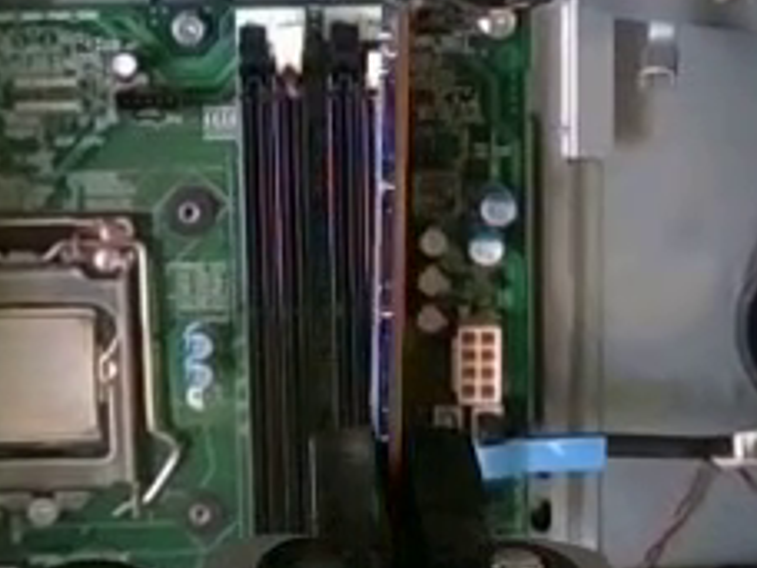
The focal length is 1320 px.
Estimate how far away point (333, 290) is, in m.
0.309
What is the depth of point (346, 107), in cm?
30.3
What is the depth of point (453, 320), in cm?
30.9
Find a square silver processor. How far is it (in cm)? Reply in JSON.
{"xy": [41, 297], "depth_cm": 31.2}
